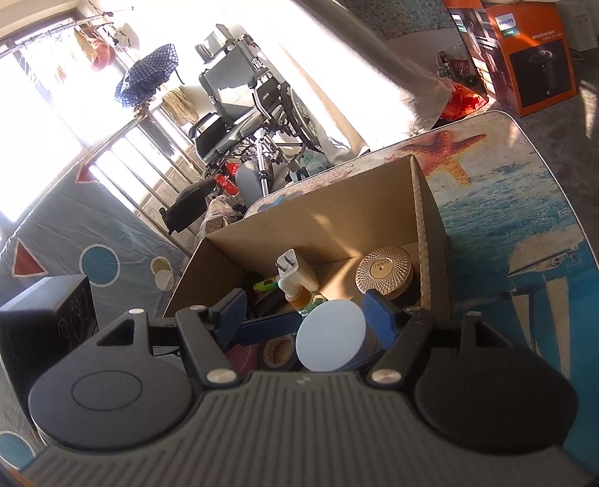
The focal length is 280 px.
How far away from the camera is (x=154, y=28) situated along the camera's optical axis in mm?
1438

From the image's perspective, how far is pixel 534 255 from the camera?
0.20 metres

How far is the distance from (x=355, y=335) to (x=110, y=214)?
4.935 feet

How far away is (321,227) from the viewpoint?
1.084 ft

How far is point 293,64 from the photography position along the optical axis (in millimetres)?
1066

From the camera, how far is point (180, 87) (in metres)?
1.90

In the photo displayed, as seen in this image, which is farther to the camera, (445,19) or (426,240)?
(445,19)

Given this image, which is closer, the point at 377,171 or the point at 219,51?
the point at 377,171

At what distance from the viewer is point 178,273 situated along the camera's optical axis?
1.49 meters

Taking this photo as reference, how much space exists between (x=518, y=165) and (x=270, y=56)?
115.8cm

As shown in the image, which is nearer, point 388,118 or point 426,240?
point 426,240

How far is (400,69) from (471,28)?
18.82 inches

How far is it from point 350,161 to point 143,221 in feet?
4.46

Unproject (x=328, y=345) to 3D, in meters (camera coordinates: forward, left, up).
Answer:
(0.164, -0.016, -0.073)

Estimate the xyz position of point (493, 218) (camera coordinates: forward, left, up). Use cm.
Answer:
(26.3, -21.4, 1.1)

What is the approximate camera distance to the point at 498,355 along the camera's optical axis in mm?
55

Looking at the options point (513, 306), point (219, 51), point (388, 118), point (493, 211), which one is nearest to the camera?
point (513, 306)

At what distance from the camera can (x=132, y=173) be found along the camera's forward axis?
1449 millimetres

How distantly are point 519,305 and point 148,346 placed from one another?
269 mm

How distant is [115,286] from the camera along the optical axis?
1150mm

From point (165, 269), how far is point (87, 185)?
0.65 meters

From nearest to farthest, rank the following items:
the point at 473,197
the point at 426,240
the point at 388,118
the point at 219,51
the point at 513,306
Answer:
the point at 426,240 < the point at 513,306 < the point at 473,197 < the point at 388,118 < the point at 219,51

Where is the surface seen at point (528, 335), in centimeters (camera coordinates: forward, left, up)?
(16.6, -19.0, -9.0)
